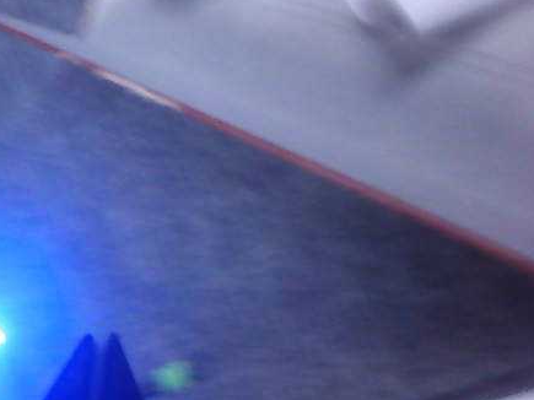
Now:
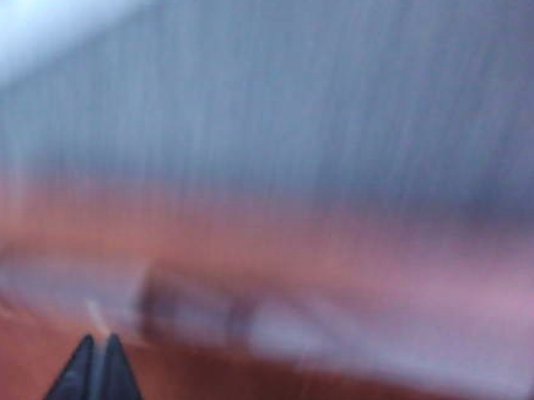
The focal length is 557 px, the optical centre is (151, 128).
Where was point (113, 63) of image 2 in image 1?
out of view
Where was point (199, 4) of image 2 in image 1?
out of view
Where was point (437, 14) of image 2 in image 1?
out of view
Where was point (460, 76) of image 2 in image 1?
out of view
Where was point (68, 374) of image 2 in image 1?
on the gripper
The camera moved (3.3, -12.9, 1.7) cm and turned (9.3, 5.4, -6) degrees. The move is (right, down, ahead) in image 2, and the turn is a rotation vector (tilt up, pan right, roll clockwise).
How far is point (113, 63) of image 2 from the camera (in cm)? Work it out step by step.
Same point in image 1: out of view, so can't triangulate
Depth by eye ~ 19.9 cm
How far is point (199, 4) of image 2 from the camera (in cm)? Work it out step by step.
Same point in image 1: out of view, so can't triangulate
Depth by eye ~ 19.2 cm
